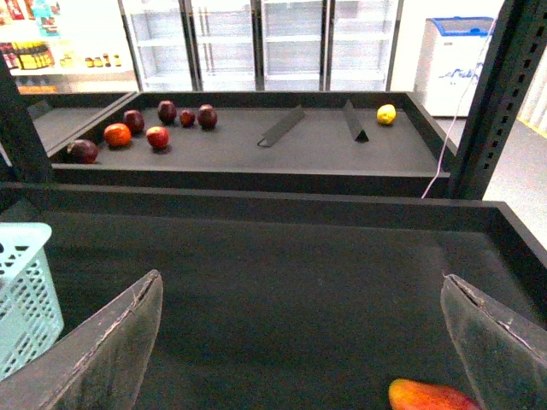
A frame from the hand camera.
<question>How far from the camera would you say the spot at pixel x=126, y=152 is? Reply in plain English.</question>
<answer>The distance between the lens and the spot at pixel x=126, y=152 is 43.8 inches.</answer>
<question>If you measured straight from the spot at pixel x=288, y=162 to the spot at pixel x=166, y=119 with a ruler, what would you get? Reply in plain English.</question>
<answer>The 3D distance between the spot at pixel x=288, y=162 and the spot at pixel x=166, y=119 comes to 23.5 inches.</answer>
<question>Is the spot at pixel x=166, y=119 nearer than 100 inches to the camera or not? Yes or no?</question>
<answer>Yes.</answer>
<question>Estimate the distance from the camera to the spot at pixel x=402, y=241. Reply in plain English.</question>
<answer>The range from the camera to the spot at pixel x=402, y=241 is 27.9 inches.</answer>
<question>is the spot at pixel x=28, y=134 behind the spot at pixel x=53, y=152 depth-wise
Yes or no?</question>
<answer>No.</answer>
